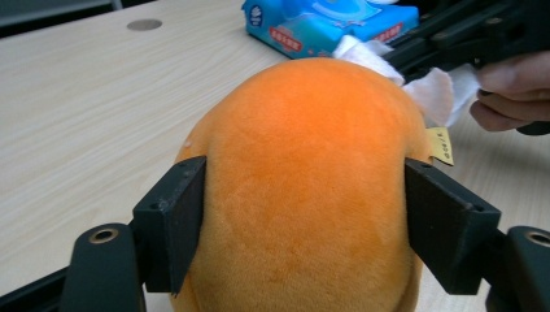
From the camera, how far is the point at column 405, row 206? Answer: Somewhere near 8.6 cm.
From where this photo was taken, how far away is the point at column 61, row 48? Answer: Around 35.2 cm.
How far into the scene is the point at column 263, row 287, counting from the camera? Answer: The point at column 263, row 287 sits about 7.6 cm away.
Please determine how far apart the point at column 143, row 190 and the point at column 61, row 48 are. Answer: Roughly 28.1 cm.
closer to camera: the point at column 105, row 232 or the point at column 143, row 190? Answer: The point at column 105, row 232, by the look of it.
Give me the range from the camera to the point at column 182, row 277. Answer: 7.2 cm.
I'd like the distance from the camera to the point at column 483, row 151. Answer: The camera is 24.2 cm from the point at column 483, row 151.
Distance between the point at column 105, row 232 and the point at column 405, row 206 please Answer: I'd say 8.1 cm.
